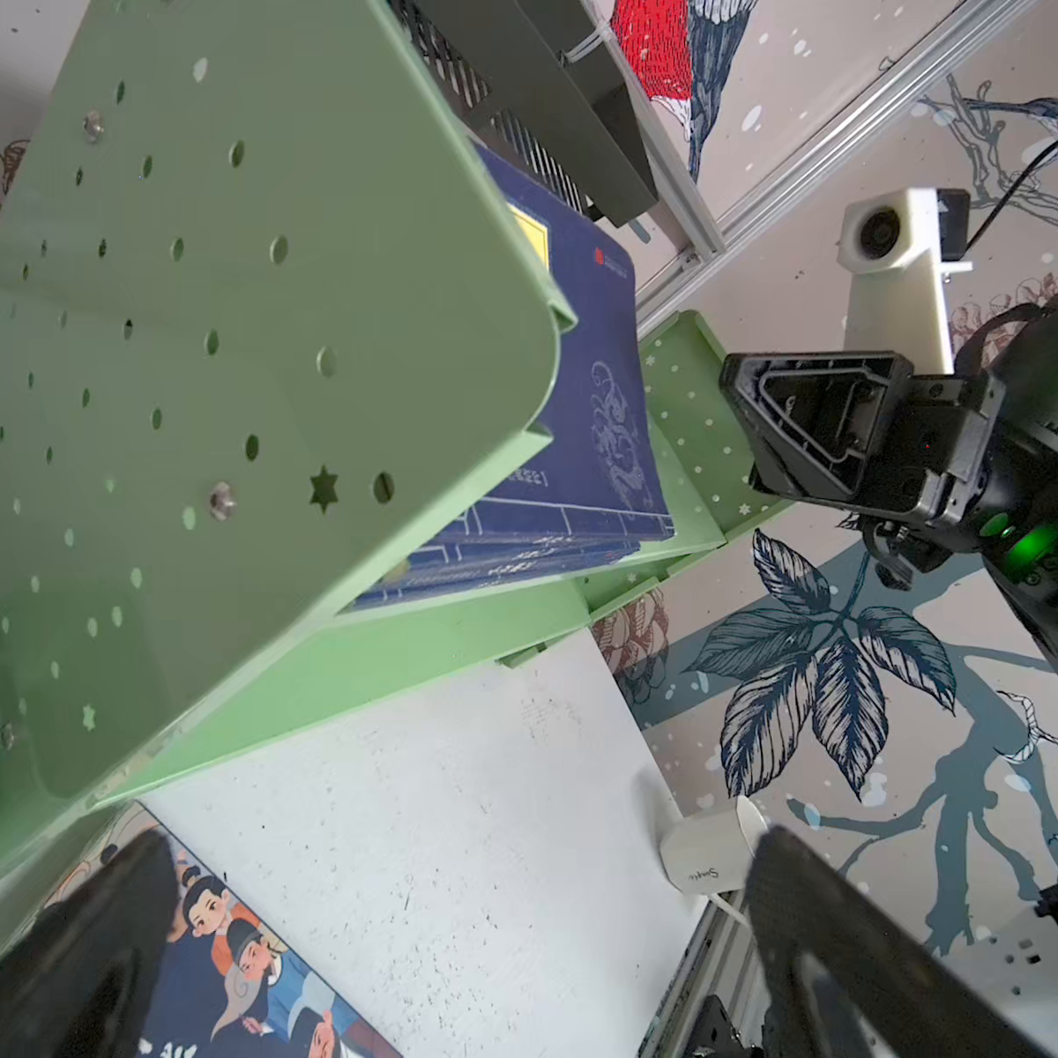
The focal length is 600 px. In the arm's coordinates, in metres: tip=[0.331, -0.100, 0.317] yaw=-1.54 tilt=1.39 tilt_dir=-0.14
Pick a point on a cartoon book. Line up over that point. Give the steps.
Cartoon book: at (237, 994)
Where the gripper would land: left of the picture
Error right in the picture ≈ 0.107 m
Error up in the picture ≈ 0.048 m
Picture right, in the arm's axes = (cos(yaw), sin(yaw)) = (cos(-1.54), sin(-1.54)) = (0.031, -1.000)
Picture up, in the arm's axes = (-sin(yaw), cos(yaw)) = (1.000, 0.031)
Move = error right · picture right + error up · picture up = 0.107 · (0.031, -1.000) + 0.048 · (1.000, 0.031) = (0.051, -0.106) m
Target = tip + move = (0.331, -0.100) + (0.051, -0.106) = (0.382, -0.206) m
Length of the move = √(0.051² + (-0.106)²) = 0.118 m
Lined up before the move (within 0.02 m)? 0.118 ≥ 0.02, so no
